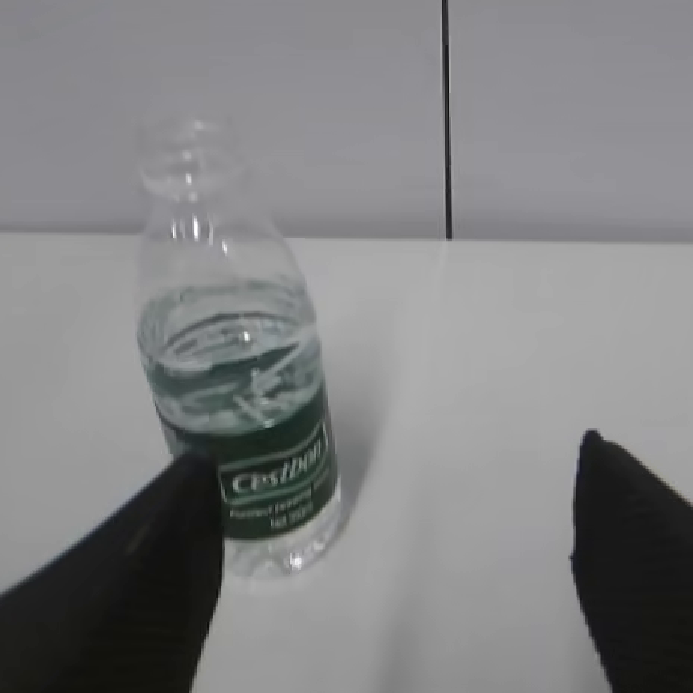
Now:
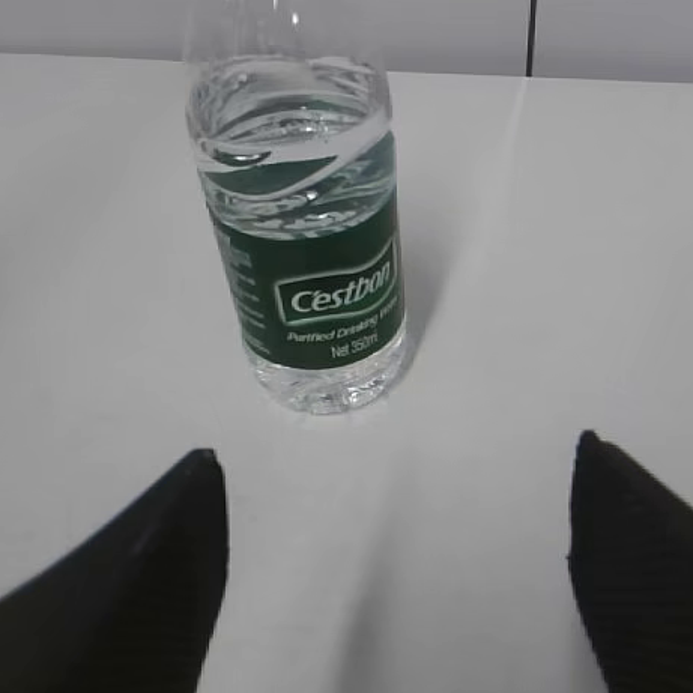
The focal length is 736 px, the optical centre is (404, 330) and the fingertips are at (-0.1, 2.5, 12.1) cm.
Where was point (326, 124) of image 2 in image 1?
[263, 331]
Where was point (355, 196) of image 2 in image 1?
[288, 390]
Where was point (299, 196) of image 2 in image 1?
[239, 395]
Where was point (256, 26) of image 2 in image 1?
[193, 257]
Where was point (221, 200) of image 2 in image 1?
[168, 403]
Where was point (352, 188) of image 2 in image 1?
[286, 383]
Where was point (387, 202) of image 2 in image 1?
[316, 392]
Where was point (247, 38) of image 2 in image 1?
[186, 267]
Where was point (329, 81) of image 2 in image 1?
[263, 296]
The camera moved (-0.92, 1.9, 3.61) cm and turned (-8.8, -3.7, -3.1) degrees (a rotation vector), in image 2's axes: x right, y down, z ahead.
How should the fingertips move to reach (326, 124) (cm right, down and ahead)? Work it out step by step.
Same point in image 1: (263, 331)
Lens distortion: small
Corrected for the turn = (263, 331) rotated by (8.8, 3.7, 3.1) degrees = (314, 211)
Shift in y = 211 - 124 = 87 px
Pixels from centre = 211 - 330 = -119 px
Depth = (focal length * move down - pixels from centre * move ahead) / shift = (736 * 1.9 - (-119) * 3.61) / 87 = (1398.4 - (-429.59)) / 87 = 1827.99 / 87 = 21.0 cm
Right of the camera = (x - centre x) * depth / focal length = (326 - 404) * 21.0 / 736 = -2.2 cm
Down from the camera = (y - centre y) * depth / focal length = (124 - 330) * 21.0 / 736 = -5.9 cm
From the fingertips = (right, down, depth) - fingertips = (-2.2, -5.9, 21.0) - (-0.1, 2.5, 12.1) = (-2.1, -8.4, 8.9) cm
Between the fingers? no
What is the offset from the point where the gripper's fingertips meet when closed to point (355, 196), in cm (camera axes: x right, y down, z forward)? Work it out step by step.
Same point in image 1: (288, 390)
Lens distortion: small
Corrected for the turn = (288, 390) rotated by (8.8, 3.7, 3.1) degrees = (336, 272)
Shift in y = 272 - 196 = 76 px
Pixels from centre = 272 - 330 = -58 px
Depth = (focal length * move down - pixels from centre * move ahead) / shift = (736 * 1.9 - (-58) * 3.61) / 76 = (1398.4 - (-209.38)) / 76 = 1607.78 / 76 = 21.2 cm
Right of the camera = (x - centre x) * depth / focal length = (355 - 404) * 21.2 / 736 = -1.4 cm
Down from the camera = (y - centre y) * depth / focal length = (196 - 330) * 21.2 / 736 = -3.9 cm
From the fingertips = (right, down, depth) - fingertips = (-1.4, -3.9, 21.2) - (-0.1, 2.5, 12.1) = (-1.3, -6.4, 9.1) cm
Between the fingers? no
